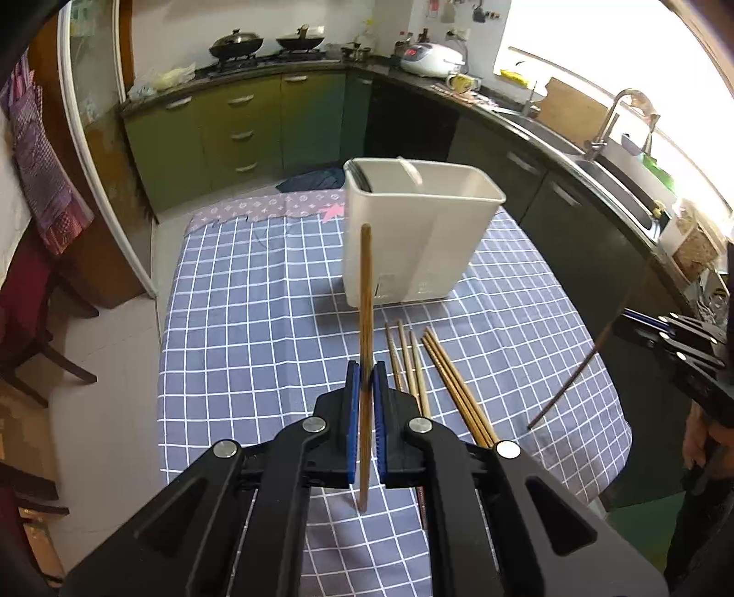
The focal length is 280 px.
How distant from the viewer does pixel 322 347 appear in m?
0.294

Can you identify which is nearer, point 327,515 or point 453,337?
point 327,515

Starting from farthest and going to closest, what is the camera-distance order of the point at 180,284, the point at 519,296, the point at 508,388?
the point at 519,296, the point at 180,284, the point at 508,388

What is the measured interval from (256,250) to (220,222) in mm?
101

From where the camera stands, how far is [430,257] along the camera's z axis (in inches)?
10.81

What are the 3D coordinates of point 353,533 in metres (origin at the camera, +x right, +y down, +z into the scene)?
(-0.009, 0.205, 0.186)

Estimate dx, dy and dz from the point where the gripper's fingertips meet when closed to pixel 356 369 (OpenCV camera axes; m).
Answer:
(-0.003, -0.007, -0.019)

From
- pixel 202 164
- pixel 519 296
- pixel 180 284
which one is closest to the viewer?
pixel 180 284

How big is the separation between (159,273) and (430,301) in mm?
1422

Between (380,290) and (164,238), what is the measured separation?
1.605 meters

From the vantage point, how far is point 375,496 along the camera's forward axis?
0.209 metres

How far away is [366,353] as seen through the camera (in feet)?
0.373

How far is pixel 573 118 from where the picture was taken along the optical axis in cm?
78.8

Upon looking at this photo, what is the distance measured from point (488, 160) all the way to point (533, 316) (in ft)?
2.371

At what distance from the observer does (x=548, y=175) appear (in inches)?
25.64

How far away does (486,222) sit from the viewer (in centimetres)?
24.4

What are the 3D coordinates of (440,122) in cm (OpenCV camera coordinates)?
(29.8, -70.4, 92.6)

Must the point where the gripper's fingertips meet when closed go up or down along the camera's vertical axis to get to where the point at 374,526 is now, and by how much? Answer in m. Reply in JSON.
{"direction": "down", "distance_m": 0.166}

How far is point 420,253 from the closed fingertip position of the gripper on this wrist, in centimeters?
16.6

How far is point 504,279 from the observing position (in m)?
0.387

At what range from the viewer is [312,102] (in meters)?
1.321

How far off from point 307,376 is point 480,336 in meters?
0.208

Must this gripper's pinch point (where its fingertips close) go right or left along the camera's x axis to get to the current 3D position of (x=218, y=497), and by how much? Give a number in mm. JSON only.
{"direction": "left", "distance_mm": 34}

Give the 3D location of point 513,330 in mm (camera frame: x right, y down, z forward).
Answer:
(196, 40, 335)

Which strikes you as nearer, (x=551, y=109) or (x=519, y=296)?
(x=519, y=296)

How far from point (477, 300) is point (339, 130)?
65.58 inches

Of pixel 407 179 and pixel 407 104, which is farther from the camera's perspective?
pixel 407 104
